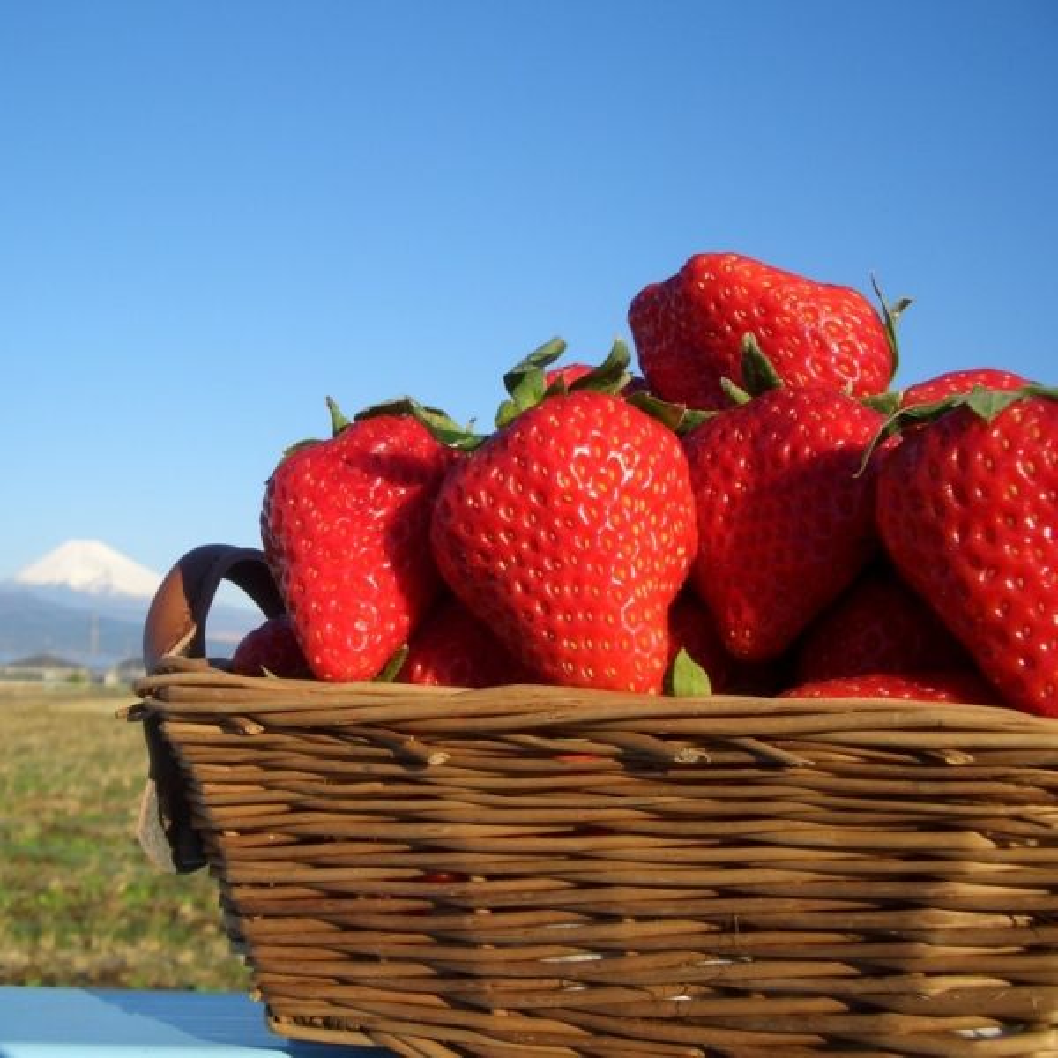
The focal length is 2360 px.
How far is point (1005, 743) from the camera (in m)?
0.323
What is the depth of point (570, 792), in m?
0.348
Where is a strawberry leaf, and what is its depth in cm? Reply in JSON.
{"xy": [891, 321], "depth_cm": 43.8}
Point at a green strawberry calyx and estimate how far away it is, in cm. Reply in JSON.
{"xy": [387, 408], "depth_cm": 41.0}
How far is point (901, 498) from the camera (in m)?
0.355
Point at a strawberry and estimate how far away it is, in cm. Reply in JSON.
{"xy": [573, 535], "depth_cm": 37.1}
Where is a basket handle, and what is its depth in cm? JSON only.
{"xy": [187, 642], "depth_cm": 40.4}
